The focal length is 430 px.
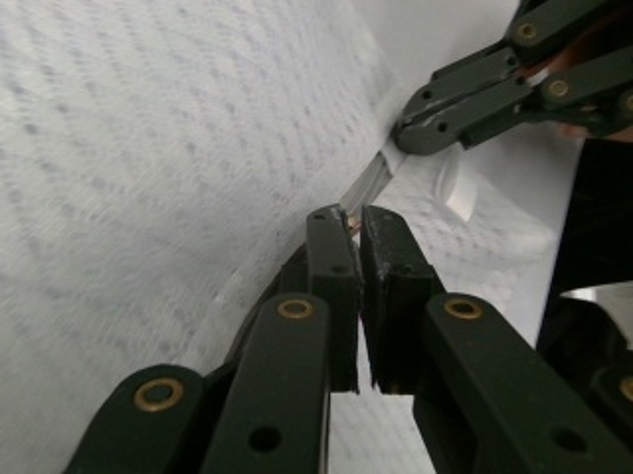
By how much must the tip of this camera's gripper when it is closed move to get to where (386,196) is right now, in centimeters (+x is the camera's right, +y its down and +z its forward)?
(1.5, -2.0, 3.1)

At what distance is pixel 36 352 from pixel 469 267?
5.63 inches

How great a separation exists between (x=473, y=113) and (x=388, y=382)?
9.1cm

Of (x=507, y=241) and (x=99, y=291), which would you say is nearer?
(x=99, y=291)

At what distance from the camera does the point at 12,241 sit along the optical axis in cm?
7.8

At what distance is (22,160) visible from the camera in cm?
8.2

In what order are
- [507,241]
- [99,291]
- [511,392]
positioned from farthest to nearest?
[507,241], [99,291], [511,392]

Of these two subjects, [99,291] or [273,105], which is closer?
[99,291]

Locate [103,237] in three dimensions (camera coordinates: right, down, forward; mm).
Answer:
(-44, 0, 88)

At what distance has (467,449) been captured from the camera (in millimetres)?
66

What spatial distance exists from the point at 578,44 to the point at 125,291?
15.9cm

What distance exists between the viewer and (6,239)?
7.8cm

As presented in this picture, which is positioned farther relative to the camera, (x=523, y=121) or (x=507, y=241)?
(x=507, y=241)

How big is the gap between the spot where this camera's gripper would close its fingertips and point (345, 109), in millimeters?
55

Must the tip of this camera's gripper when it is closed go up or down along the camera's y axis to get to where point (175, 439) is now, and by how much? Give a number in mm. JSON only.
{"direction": "down", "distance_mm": 17}

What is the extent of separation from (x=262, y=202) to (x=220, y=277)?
0.023 m

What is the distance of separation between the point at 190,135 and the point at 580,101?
0.374 feet

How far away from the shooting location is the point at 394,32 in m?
0.165

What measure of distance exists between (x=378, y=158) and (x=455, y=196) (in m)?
0.036

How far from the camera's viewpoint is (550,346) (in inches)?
11.21

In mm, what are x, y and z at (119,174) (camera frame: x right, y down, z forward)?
(-43, -14, 92)

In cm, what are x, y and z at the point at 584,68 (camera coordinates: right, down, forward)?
(7.8, -5.0, 12.6)

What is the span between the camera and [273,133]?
12.0 cm

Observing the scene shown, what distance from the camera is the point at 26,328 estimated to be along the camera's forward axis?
7.7 centimetres

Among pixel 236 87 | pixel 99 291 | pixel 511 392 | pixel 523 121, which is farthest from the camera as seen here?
pixel 523 121

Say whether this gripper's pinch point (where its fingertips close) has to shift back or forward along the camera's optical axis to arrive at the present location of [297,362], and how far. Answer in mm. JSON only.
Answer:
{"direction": "back", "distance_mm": 53}

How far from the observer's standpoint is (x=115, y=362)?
86 mm
